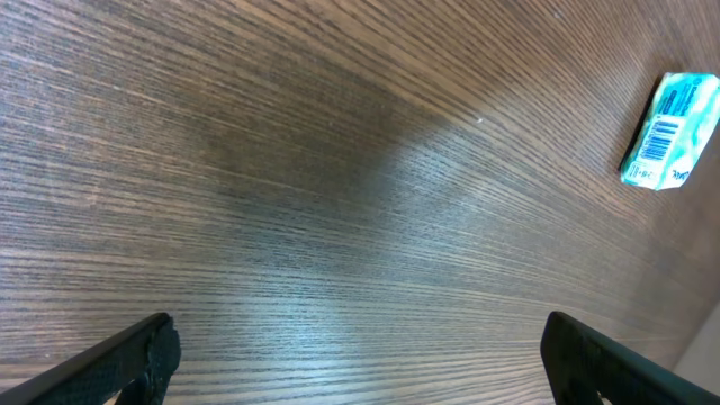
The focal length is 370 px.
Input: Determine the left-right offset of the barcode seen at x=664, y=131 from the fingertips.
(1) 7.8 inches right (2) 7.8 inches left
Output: (1)
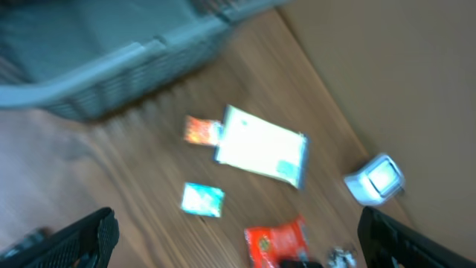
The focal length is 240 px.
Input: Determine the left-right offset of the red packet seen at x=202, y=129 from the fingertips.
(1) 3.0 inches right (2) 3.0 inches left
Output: (2)
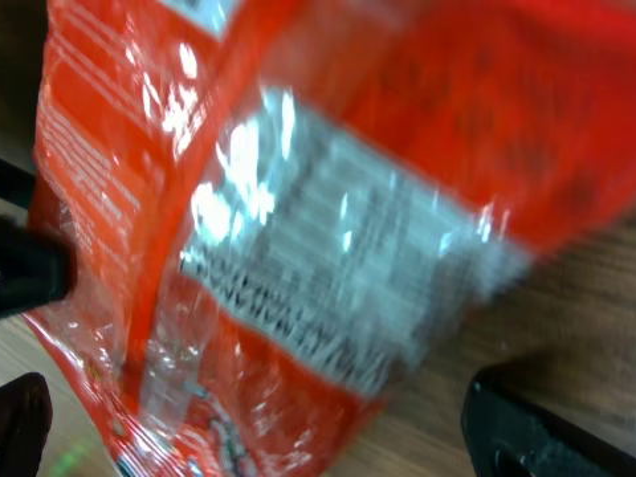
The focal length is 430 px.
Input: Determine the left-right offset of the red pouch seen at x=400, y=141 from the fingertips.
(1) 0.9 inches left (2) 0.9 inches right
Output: (2)
